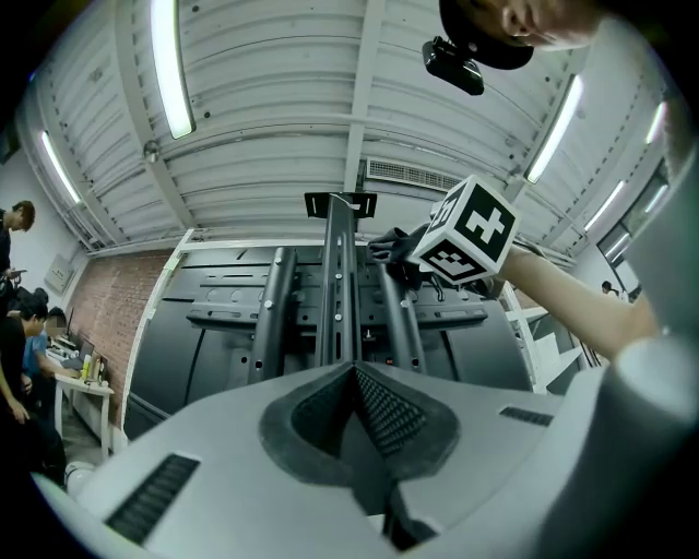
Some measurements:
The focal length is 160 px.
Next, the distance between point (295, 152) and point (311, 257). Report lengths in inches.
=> About 51.7 in.
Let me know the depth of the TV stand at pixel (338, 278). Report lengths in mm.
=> Somewhere near 328 mm.
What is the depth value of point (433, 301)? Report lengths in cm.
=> Depth: 31.4 cm.
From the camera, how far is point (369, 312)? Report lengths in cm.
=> 29.6 cm or so.
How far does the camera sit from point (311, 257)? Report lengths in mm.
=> Approximately 512 mm.
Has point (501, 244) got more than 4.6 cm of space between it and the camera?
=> yes
